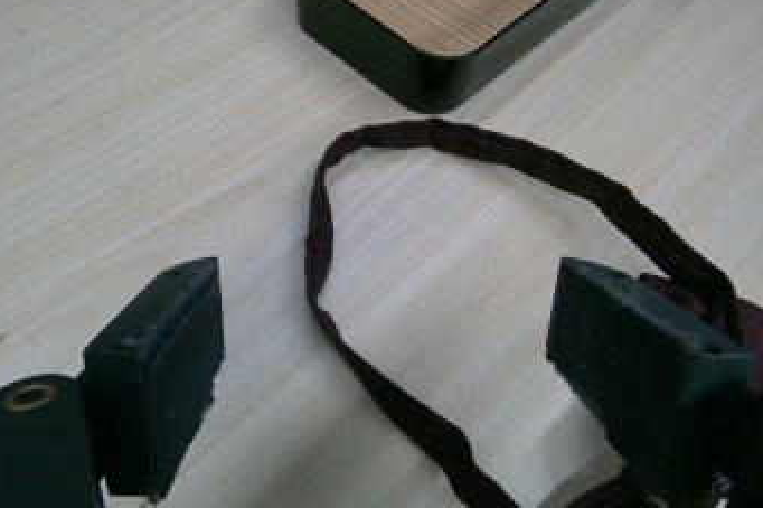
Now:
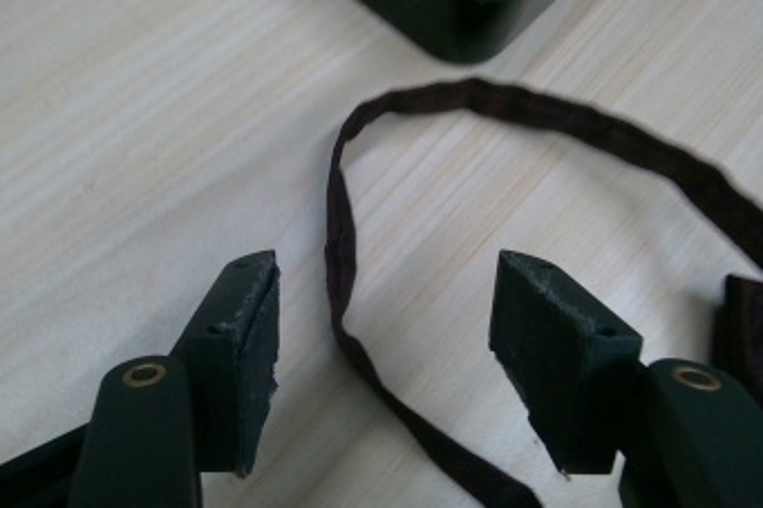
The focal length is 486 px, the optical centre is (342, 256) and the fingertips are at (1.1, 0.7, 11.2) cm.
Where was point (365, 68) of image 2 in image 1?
[352, 113]
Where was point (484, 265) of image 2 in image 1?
[436, 264]
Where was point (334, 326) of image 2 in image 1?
[310, 303]
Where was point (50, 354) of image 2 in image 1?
[82, 312]
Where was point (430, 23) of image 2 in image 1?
[402, 79]
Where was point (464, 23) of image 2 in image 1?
[428, 79]
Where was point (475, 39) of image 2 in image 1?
[439, 92]
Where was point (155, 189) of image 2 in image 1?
[178, 194]
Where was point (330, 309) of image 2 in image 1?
[306, 289]
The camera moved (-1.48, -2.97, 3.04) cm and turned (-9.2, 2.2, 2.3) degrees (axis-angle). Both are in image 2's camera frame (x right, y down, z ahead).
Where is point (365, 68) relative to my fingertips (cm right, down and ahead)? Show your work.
In image 1: (352, 113)
Lens distortion: small
Without the rotation = (352, 113) rotated by (9.2, -2.2, -2.3) degrees = (326, 23)
Parallax in y = 23 - 68 = -45 px
Pixels from centre = 23 - 256 = -233 px
Depth = (focal length * move down - pixels from centre * move ahead) / parallax = (486 * (-2.97) - (-233) * 3.04) / (-45) = (-1443.42 - (-708.32)) / (-45) = -735.1 / (-45) = 16.3 cm
Right of the camera = (x - centre x) * depth / focal length = (365 - 342) * 16.3 / 486 = 0.8 cm
Down from the camera = (y - centre y) * depth / focal length = (68 - 256) * 16.3 / 486 = -6.3 cm
From the fingertips = (right, down, depth) - fingertips = (0.8, -6.3, 16.3) - (1.1, 0.7, 11.2) = (-0.3, -7.0, 5.1) cm
Is that point where the fingertips would close? no
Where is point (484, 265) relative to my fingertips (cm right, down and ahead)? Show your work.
In image 1: (436, 264)
Lens distortion: small
Without the rotation = (436, 264) rotated by (9.2, -2.2, -2.3) degrees = (416, 182)
Parallax in y = 182 - 265 = -83 px
Pixels from centre = 182 - 256 = -74 px
Depth = (focal length * move down - pixels from centre * move ahead) / parallax = (486 * (-2.97) - (-74) * 3.04) / (-83) = (-1443.42 - (-224.96)) / (-83) = -1218.46 / (-83) = 14.7 cm
Right of the camera = (x - centre x) * depth / focal length = (484 - 342) * 14.7 / 486 = 4.3 cm
Down from the camera = (y - centre y) * depth / focal length = (265 - 256) * 14.7 / 486 = 0.3 cm
From the fingertips = (right, down, depth) - fingertips = (4.3, 0.3, 14.7) - (1.1, 0.7, 11.2) = (3.2, -0.4, 3.5) cm
Is that point where the fingertips would close? no
